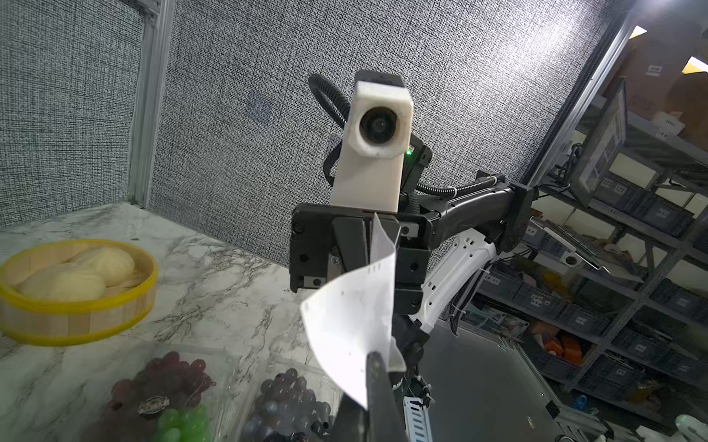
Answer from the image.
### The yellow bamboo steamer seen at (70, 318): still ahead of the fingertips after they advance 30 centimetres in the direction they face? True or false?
False

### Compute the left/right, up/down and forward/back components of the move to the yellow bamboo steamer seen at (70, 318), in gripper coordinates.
You'd move 0.374 metres to the left, 0.153 metres down and 0.169 metres forward.

